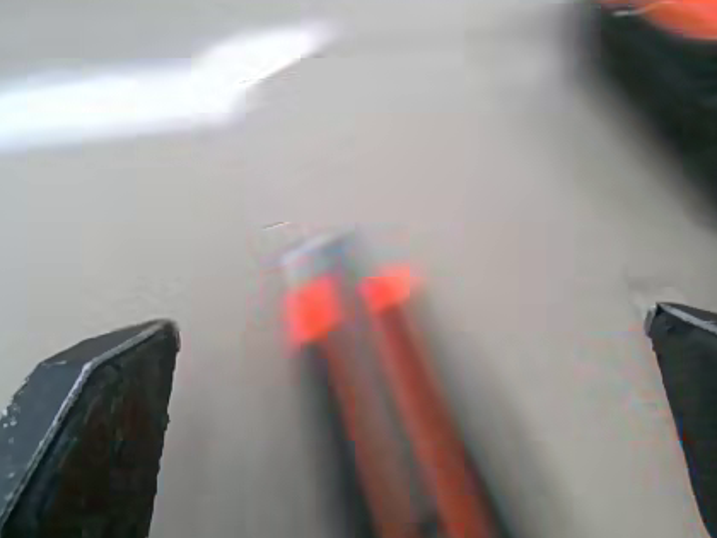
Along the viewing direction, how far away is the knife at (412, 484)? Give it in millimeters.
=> 117 mm
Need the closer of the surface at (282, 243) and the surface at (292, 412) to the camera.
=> The surface at (292, 412)
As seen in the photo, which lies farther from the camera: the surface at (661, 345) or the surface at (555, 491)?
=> The surface at (555, 491)
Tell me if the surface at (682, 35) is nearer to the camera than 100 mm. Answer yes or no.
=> No
